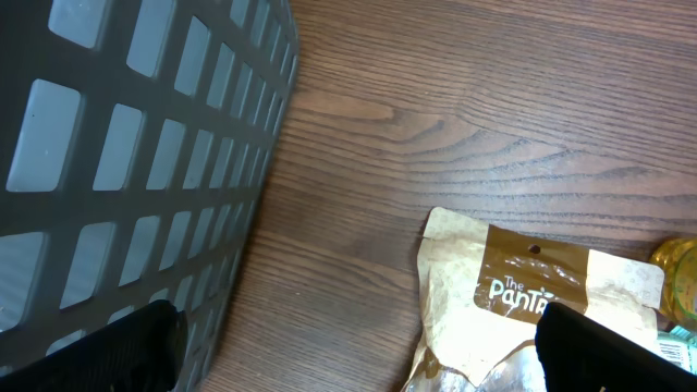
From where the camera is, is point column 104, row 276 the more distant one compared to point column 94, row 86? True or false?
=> true
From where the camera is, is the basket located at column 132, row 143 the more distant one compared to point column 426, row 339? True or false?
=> false
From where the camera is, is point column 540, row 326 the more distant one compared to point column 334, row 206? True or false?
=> false
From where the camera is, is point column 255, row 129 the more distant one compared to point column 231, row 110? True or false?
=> true
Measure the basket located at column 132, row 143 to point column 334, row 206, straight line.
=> around 18.2 centimetres
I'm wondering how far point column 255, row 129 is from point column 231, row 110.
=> around 4.6 centimetres
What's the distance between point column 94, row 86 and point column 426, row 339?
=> around 23.7 centimetres
